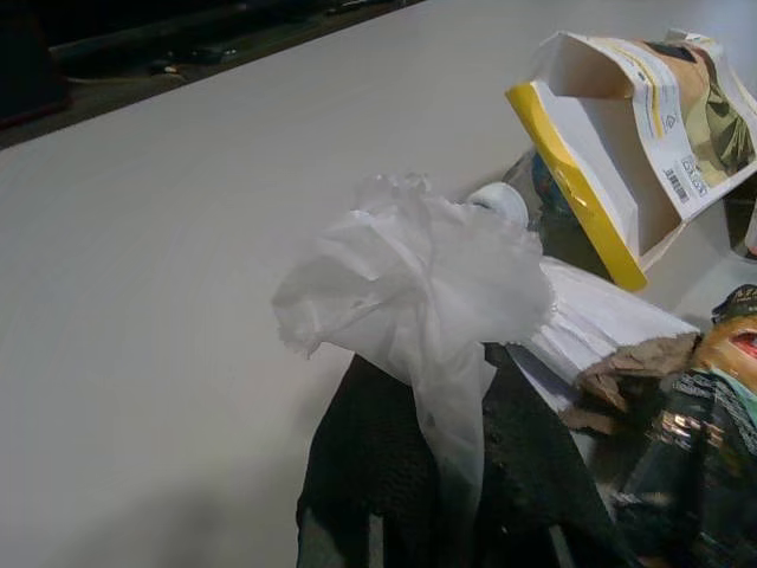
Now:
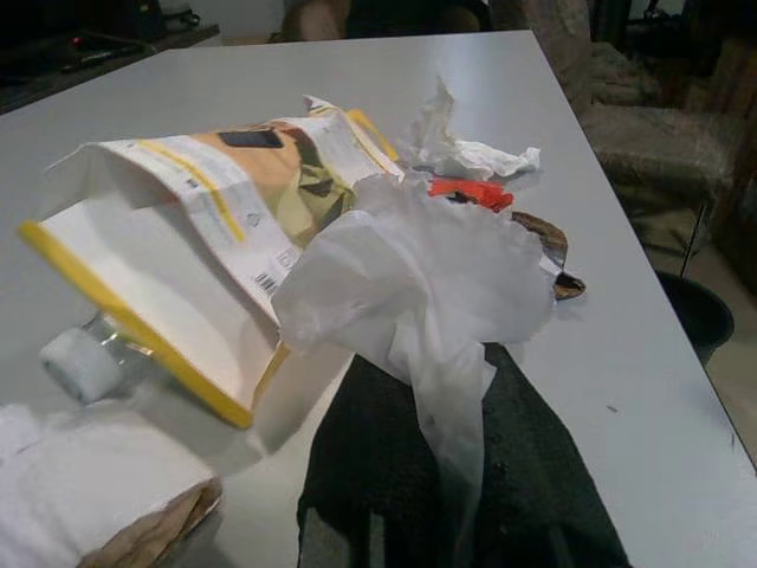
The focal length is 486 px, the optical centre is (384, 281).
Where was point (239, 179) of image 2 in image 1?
[670, 82]
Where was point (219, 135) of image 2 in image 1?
[646, 44]
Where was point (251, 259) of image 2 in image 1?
[664, 155]
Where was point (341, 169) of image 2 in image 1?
[728, 97]
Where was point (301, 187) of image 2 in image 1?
[708, 103]
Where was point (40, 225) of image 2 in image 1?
[530, 84]
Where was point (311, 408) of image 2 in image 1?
[693, 297]
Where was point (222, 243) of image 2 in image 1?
[648, 135]
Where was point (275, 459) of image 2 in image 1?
hidden
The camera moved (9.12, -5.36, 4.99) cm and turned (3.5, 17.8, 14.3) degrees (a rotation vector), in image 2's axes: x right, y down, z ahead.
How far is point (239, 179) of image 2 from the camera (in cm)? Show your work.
Match in image 1: (670, 82)
Lens distortion: small
Corrected for the turn = (670, 82) rotated by (-3.5, -17.8, -14.3) degrees = (445, 95)
Disparity in x = 445 − 239 = 206 px
Pixels from centre = 445 − 384 = 61 px
Depth = (focal length × move right − pixels from centre × move ahead) ÷ disparity = (486 × 9.12 − 61 × 4.99) ÷ 206 = (4432.32 − 304.39) ÷ 206 = 4127.93 ÷ 206 = 20.0 cm
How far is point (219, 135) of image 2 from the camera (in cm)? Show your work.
Match in image 1: (646, 44)
Lens distortion: small
Corrected for the turn = (646, 44) rotated by (-3.5, -17.8, -14.3) degrees = (418, 66)
Disparity in x = 418 − 219 = 199 px
Pixels from centre = 418 − 384 = 34 px
Depth = (focal length × move right − pixels from centre × move ahead) ÷ disparity = (486 × 9.12 − 34 × 4.99) ÷ 199 = (4432.32 − 169.66) ÷ 199 = 4262.66 ÷ 199 = 21.4 cm
